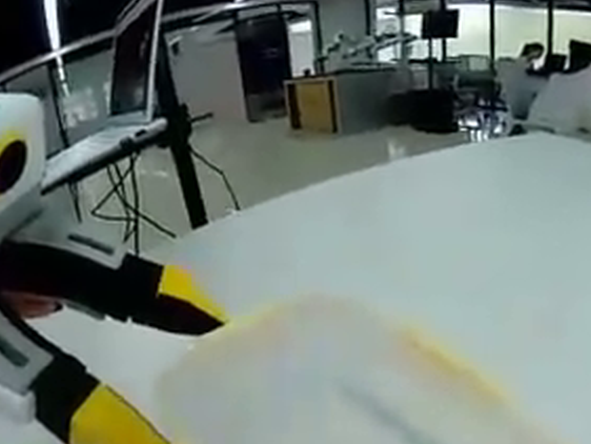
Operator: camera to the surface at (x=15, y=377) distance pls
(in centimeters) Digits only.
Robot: 14
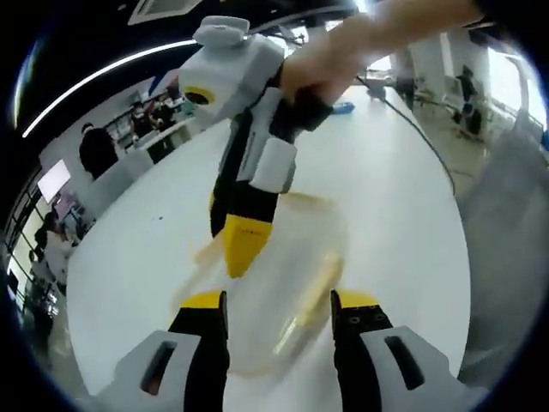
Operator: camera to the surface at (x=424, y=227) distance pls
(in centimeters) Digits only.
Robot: 19
